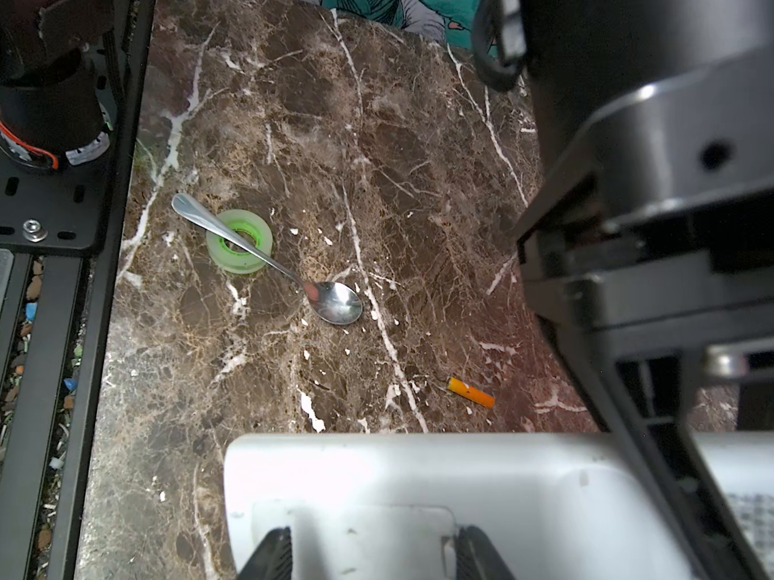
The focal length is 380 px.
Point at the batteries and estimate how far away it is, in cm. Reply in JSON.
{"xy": [472, 393], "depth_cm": 32.8}
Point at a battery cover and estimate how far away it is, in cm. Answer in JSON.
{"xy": [360, 550], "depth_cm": 10.5}
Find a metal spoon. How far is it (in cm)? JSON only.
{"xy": [336, 302], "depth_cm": 30.6}
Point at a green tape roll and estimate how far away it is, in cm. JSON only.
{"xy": [251, 223], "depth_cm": 31.6}
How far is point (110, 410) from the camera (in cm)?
24.7
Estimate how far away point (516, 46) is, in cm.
8.4
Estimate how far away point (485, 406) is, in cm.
33.2
